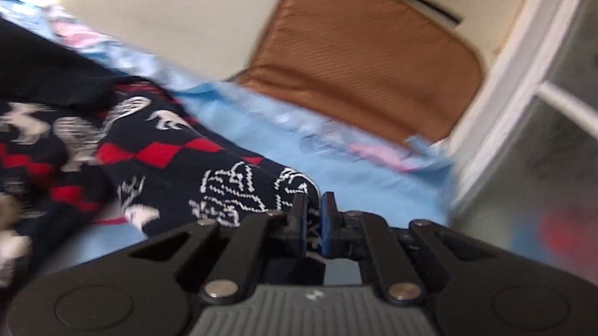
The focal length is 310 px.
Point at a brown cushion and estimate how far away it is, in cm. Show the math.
Position in the image: (362, 54)
Opposite edges: (333, 120), (405, 0)
Span in pixels = √((405 - 333)² + (120 - 0)²) = 140 px
True span ≈ 19.4 cm
Depth = focal length · true span / span in pixels = 310 · 19.4 / 140 = 43.0 cm
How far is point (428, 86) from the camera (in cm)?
42.3
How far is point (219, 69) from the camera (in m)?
0.423
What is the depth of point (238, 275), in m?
0.061
